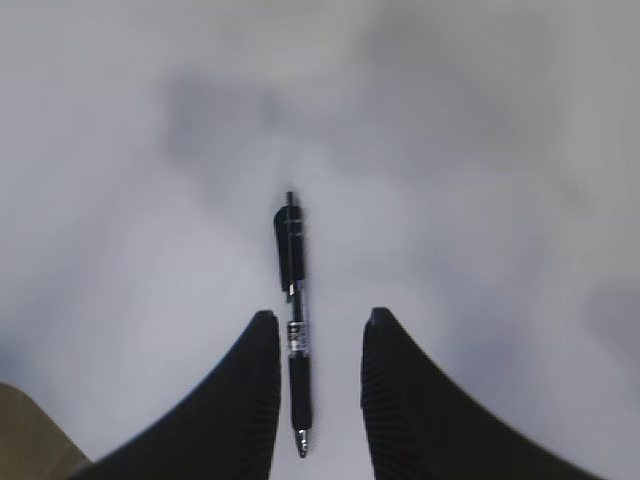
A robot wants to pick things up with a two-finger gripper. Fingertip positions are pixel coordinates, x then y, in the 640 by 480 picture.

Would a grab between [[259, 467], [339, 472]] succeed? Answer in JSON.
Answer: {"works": false, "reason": "misses"}

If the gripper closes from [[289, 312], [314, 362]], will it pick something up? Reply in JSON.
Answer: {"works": false, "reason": "too_narrow"}

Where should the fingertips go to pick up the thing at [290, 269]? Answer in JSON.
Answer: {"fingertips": [[271, 321], [327, 318]]}

